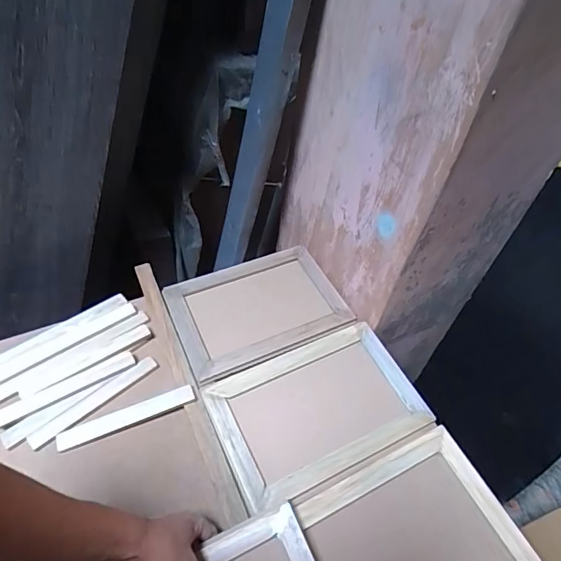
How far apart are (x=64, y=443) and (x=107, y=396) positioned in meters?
0.09

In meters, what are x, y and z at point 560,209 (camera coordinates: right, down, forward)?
(0.399, -0.101, 0.633)

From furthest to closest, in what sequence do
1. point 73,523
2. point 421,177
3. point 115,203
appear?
point 115,203 > point 421,177 > point 73,523

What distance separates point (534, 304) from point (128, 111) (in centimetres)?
80.0

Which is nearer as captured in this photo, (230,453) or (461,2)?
(461,2)

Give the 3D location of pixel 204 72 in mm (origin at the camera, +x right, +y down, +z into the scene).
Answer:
(-140, -383, 818)

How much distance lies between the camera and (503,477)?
0.80m

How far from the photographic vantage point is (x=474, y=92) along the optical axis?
0.46 metres

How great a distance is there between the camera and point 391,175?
621 mm

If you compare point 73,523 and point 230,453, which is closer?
point 73,523

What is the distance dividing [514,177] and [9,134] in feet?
2.31

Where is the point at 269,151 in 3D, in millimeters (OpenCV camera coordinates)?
(-21, -240, 824)

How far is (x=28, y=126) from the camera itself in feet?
2.04

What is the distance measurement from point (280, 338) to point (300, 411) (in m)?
0.14

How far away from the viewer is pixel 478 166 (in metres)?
0.54

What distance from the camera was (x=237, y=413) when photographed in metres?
0.67

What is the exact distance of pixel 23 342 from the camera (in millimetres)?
738

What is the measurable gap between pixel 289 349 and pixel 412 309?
224mm

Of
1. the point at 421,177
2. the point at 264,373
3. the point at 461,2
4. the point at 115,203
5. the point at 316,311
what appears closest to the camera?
the point at 461,2

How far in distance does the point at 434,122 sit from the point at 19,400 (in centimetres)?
70.4

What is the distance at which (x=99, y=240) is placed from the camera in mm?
1053

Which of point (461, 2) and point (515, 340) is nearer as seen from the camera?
point (461, 2)

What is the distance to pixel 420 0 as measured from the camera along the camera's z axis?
496 mm
